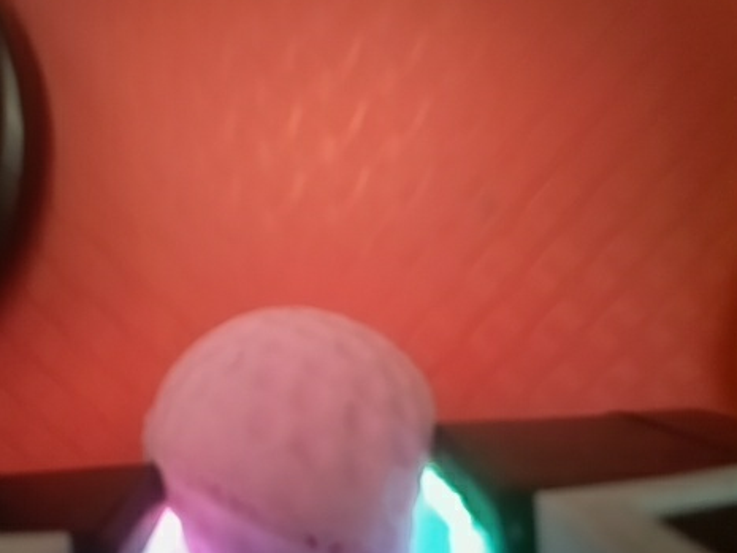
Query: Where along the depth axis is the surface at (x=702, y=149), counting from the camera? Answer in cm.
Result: About 10.5cm.
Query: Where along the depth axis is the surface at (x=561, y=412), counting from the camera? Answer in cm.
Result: About 10.0cm.
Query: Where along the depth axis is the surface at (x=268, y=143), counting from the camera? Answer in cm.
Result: About 9.5cm.
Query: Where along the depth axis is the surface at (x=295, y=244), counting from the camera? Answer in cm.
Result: About 9.5cm.
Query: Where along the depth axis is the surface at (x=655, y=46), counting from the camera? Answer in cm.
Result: About 10.5cm.
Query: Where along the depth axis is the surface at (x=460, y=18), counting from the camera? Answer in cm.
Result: About 10.0cm.
